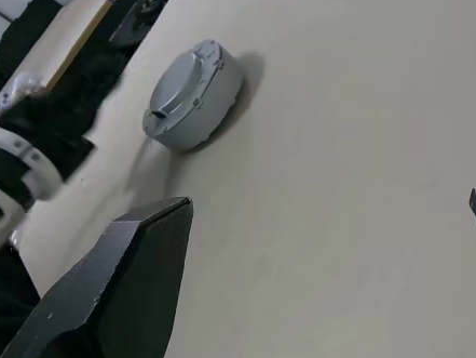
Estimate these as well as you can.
The motor housing seen at [204, 116] measures 3 in across.
The span of the lid seen at [188, 88] from edge to edge is 3 in.
In this image, the depth of the lid seen at [188, 88] is roughly 12 in.
The motor housing seen at [204, 116] and the lid seen at [188, 88] are 1 in apart.
